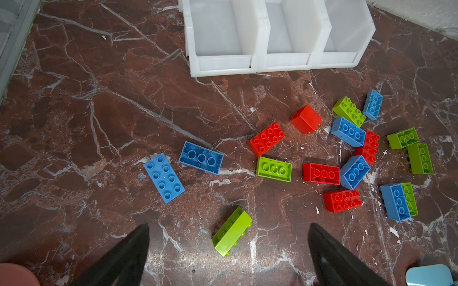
### Is the horizontal gap from the small red lego at [306, 119] to the left edge bigger than half the image width?
Yes.

### On a centred gripper, which side is a bumper pad against the lime green brick at [346, 109] least needed, left or right?
Left.

### Which thirds line would the small red lego at [306, 119] have to cross the centre of the frame to reach: left or right?
Left.

